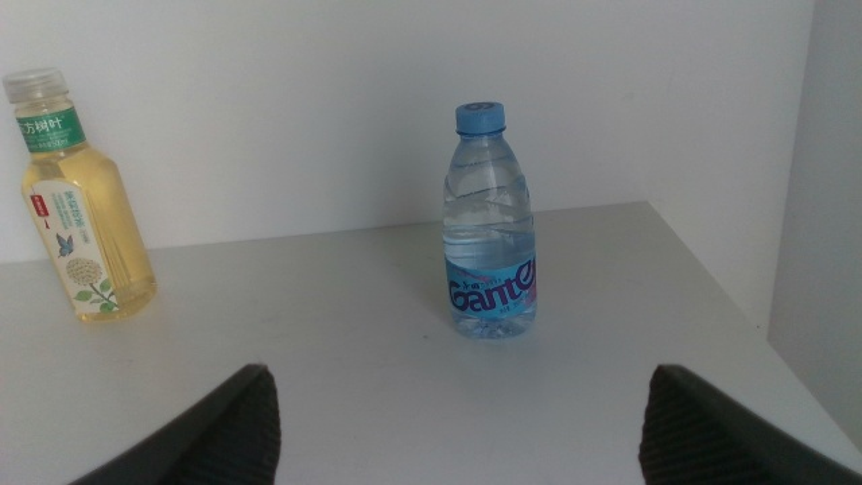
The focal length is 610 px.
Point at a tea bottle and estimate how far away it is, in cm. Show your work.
Pixel: (81, 202)
Endpoints: (25, 71), (123, 317)
Size in the image = sqrt((123 - 25)**2 + (317 - 71)**2) = 265 px
True size ~ 20.7 cm
Depth = focal length * true size / size in the image = 610 * 20.7 / 265 = 47.6 cm
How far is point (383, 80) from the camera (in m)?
0.578
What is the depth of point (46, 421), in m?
0.399
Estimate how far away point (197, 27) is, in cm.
55.6
